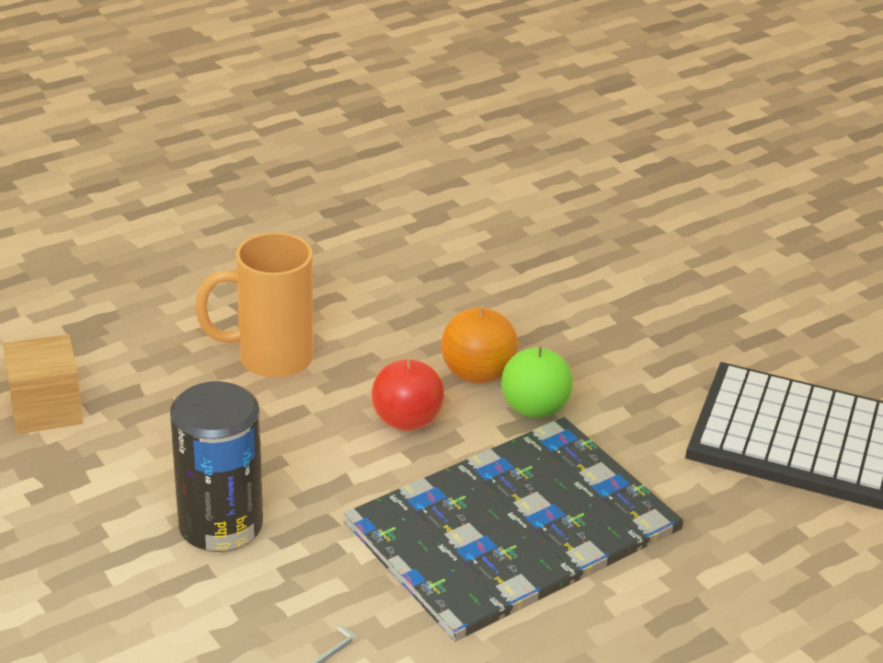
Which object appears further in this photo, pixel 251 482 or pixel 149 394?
pixel 149 394

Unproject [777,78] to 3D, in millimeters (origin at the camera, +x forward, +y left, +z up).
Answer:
(1960, -395, 297)

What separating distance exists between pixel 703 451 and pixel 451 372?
0.238 m

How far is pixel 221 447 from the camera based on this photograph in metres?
1.221

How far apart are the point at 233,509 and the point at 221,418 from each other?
7.9 cm

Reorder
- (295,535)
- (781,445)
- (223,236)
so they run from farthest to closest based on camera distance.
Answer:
1. (223,236)
2. (781,445)
3. (295,535)

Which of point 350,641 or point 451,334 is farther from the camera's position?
point 451,334

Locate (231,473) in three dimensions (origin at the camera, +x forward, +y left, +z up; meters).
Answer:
(1.239, 0.156, -0.106)

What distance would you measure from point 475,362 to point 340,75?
1.985 feet

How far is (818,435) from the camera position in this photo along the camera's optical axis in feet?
4.607

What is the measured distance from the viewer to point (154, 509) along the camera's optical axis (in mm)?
1323

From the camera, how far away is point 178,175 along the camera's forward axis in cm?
173.2

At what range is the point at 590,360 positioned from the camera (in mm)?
1504

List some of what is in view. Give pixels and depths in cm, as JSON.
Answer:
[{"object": "cube", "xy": [43, 383], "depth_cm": 136.8}, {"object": "hex key", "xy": [339, 645], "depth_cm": 120.8}]

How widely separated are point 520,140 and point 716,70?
0.985 ft

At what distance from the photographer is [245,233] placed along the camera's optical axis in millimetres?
1649

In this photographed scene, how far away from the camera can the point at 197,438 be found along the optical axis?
3.992 ft

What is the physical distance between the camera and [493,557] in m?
1.280
